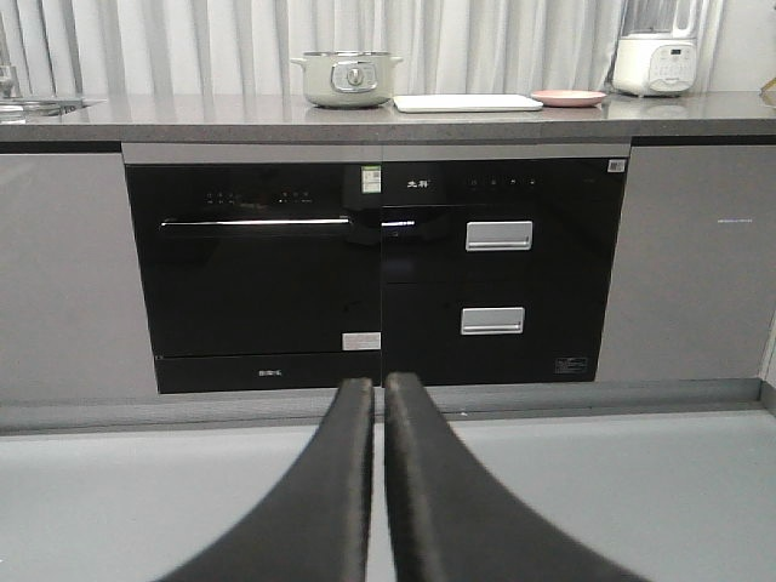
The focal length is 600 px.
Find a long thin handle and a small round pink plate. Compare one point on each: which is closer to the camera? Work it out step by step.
Long thin handle: pixel (255, 222), depth ≈ 142.8 cm
Small round pink plate: pixel (570, 97), depth ≈ 159.6 cm
Compare the depths: 142.8 < 159.6
Answer: long thin handle
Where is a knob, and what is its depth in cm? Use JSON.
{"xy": [354, 76], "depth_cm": 152.0}
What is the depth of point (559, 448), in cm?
156.5
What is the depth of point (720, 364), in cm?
166.7
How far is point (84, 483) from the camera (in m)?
1.441
